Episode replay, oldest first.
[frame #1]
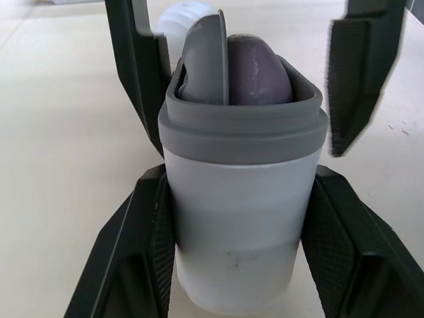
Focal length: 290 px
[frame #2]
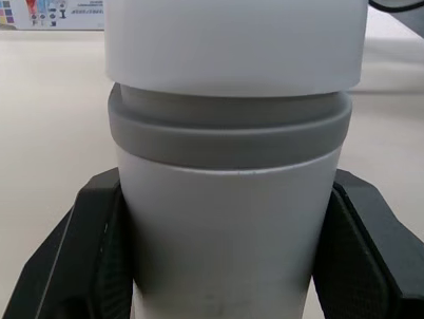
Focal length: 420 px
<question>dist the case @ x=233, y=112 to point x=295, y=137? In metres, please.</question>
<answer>0.010</answer>
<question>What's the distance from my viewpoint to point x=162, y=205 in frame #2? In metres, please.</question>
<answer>0.067</answer>
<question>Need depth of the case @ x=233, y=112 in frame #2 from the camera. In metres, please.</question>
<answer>0.059</answer>
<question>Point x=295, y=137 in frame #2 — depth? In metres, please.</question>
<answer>0.061</answer>
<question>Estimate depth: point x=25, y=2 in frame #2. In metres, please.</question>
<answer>0.356</answer>
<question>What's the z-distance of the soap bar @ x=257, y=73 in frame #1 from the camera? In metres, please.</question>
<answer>0.074</answer>
